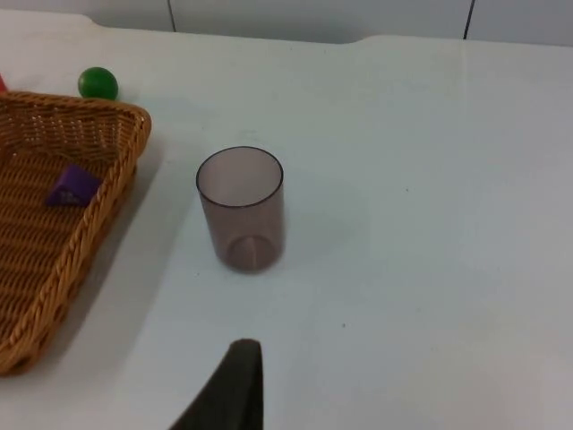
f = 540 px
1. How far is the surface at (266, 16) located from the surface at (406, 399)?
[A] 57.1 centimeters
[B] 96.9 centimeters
[A]
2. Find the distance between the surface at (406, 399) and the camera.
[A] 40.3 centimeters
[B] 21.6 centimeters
[A]
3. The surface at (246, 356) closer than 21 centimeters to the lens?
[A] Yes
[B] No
[A]
